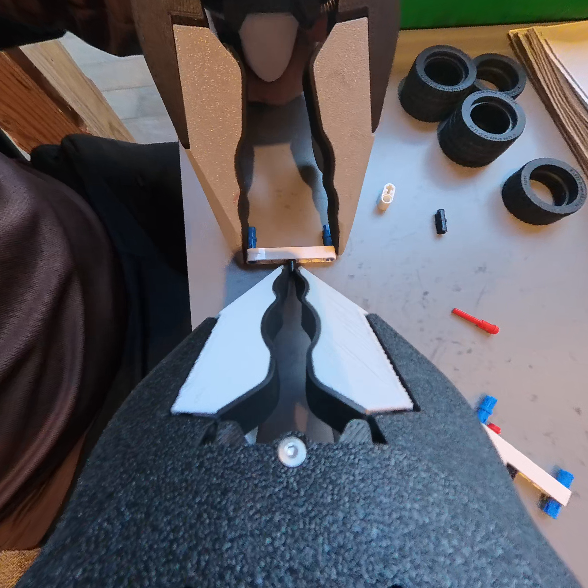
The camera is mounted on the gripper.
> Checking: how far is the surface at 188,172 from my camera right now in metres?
0.170 m.
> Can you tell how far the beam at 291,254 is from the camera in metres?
0.152 m.
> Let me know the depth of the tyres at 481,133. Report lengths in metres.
0.155 m.
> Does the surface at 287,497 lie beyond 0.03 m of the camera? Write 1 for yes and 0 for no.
1
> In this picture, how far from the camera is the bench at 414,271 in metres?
0.157 m.
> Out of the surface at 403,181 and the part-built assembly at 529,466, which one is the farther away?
The surface at 403,181.
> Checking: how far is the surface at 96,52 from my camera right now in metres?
1.059 m.
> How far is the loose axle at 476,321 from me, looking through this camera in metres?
0.147 m.
